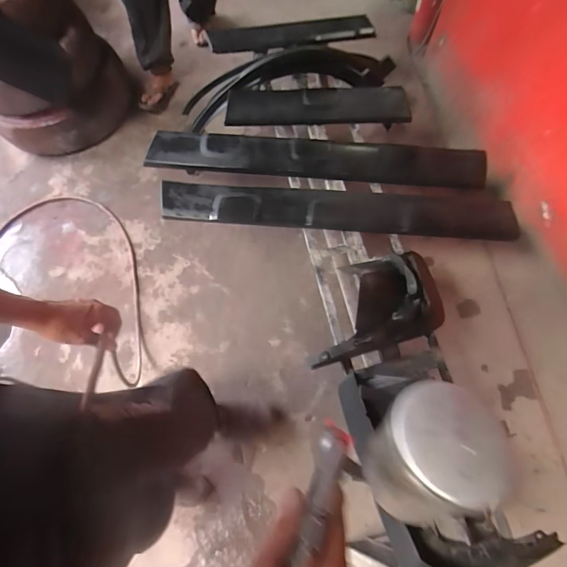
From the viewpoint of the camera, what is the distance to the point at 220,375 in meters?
1.265

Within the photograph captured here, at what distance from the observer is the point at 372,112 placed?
3.735ft

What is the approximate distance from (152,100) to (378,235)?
1189mm

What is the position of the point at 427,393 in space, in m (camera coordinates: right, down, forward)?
(0.103, 0.079, 0.263)

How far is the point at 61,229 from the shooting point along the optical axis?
1432 mm

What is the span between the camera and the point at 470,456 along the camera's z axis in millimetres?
235

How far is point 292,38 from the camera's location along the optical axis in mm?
1245

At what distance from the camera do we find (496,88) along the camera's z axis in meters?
1.503

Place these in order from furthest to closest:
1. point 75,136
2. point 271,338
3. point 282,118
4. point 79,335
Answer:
1. point 75,136
2. point 271,338
3. point 282,118
4. point 79,335

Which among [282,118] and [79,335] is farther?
[282,118]

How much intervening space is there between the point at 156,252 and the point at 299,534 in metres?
1.275

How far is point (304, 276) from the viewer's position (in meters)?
1.333

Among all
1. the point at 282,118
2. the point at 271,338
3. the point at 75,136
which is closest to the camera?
the point at 282,118

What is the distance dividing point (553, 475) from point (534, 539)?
445 mm

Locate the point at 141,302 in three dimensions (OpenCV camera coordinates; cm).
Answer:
(-52.7, 6.9, 136.1)

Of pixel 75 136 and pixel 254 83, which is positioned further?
pixel 75 136

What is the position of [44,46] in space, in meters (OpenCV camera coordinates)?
(-0.819, -0.811, 1.256)

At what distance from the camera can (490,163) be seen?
1420 mm

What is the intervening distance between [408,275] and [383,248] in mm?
133

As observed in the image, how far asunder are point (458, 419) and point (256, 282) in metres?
1.131

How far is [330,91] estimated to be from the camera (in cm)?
116.4

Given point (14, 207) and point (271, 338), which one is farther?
point (14, 207)

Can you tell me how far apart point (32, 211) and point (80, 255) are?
12.19 inches
